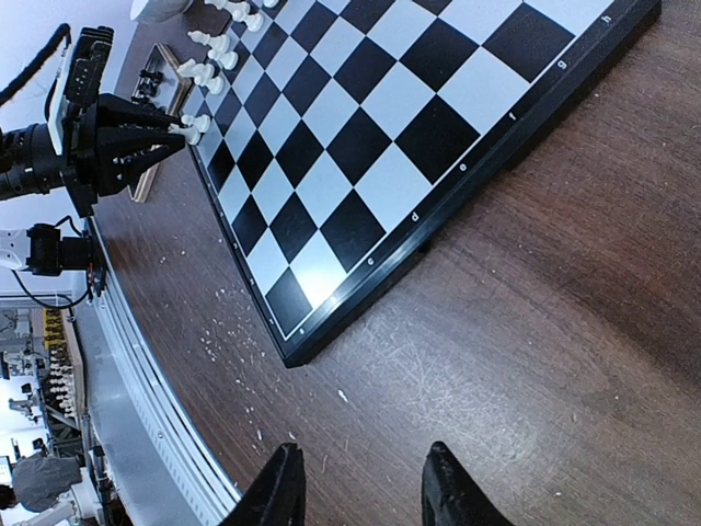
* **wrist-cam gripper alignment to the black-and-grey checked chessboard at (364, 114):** Right by 0 in, up by 3 in.
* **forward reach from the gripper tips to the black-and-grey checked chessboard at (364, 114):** 5 in.
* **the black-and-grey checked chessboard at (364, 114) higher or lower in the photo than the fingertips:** Higher.
